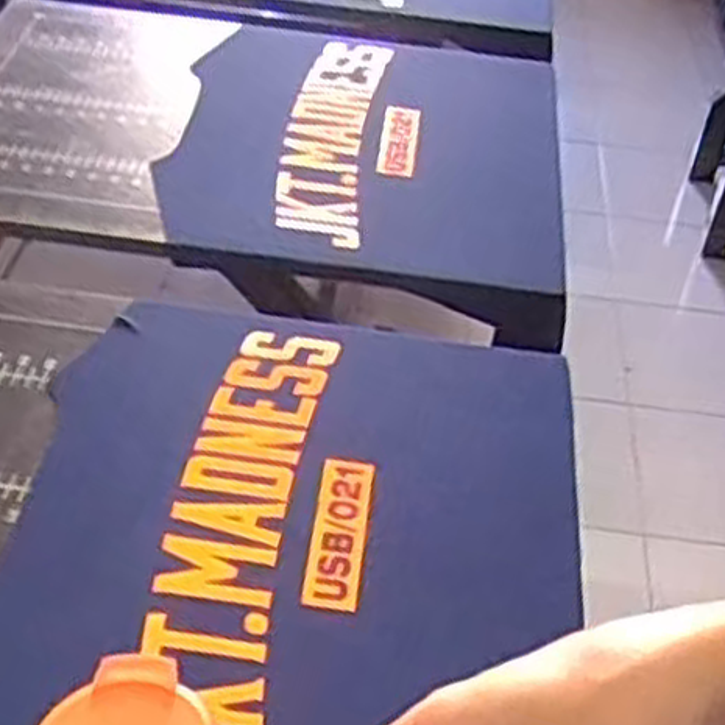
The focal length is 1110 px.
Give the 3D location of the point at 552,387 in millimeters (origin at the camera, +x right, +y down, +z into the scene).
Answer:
(143, 19, 839)

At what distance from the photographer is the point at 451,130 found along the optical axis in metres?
1.094

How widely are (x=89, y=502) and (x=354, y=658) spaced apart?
200 millimetres

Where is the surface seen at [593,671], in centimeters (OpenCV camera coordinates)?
(7.1, 9.5, 34.6)

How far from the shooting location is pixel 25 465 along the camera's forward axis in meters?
0.747

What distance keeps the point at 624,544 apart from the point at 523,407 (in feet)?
3.892

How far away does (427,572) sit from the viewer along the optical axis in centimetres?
71.0

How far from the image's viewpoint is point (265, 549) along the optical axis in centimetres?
71.0

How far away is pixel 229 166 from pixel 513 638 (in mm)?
547

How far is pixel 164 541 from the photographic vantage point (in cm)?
70.5

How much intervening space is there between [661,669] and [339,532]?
0.402m

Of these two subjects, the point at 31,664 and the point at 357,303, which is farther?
the point at 357,303

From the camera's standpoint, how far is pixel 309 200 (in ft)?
3.332

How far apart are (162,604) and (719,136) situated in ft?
7.828

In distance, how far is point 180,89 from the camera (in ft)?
3.773

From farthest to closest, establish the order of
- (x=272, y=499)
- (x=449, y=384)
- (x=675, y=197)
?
(x=675, y=197) → (x=449, y=384) → (x=272, y=499)

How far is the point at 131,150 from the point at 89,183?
8.0cm

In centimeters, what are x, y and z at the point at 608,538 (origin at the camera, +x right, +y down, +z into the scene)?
(42.0, 30.0, 191.1)

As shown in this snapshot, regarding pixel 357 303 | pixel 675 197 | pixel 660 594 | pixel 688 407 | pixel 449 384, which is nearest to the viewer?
pixel 449 384

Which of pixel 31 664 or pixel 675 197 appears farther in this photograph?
pixel 675 197

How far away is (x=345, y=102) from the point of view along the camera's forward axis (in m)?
1.184

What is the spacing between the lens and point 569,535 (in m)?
0.727

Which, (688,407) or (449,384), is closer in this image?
(449,384)
